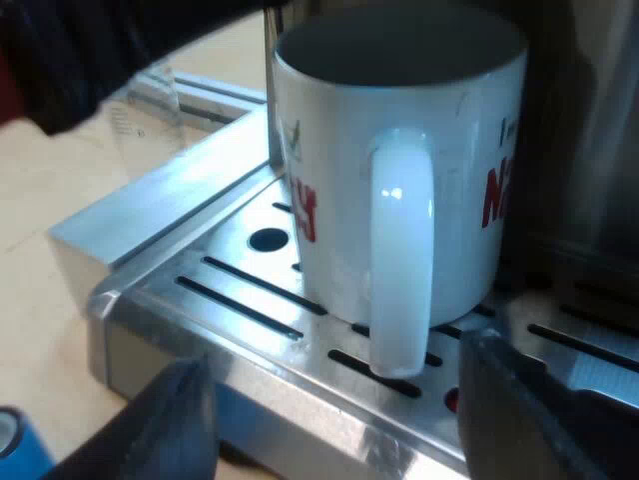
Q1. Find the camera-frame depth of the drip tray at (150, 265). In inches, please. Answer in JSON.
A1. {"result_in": 10.3}

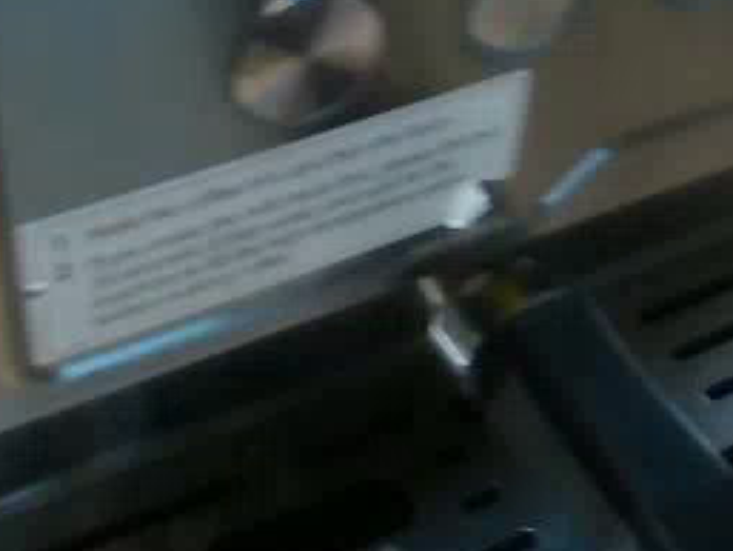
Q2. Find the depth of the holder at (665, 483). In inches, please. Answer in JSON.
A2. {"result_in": 10.3}

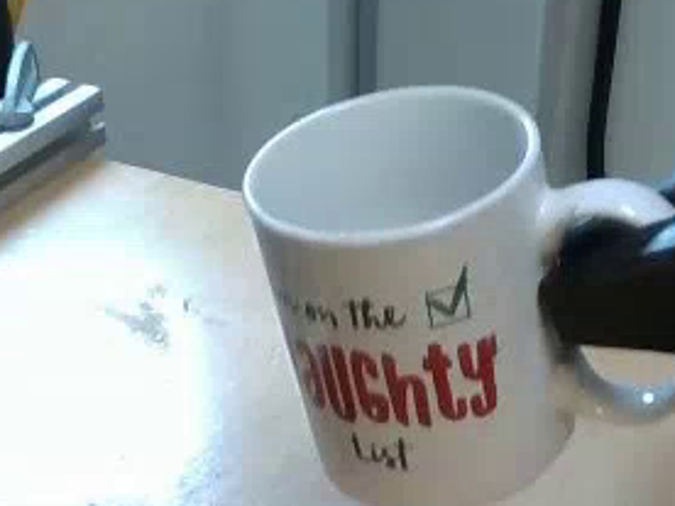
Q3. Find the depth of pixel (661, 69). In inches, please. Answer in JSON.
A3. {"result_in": 53.4}

